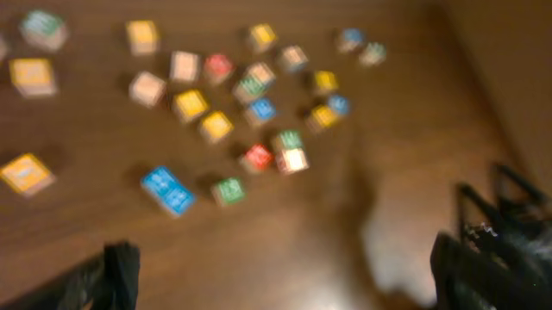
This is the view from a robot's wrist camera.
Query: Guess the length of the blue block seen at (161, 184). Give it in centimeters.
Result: 6.5 centimeters.
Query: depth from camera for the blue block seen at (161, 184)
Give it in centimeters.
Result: 35.6 centimeters.
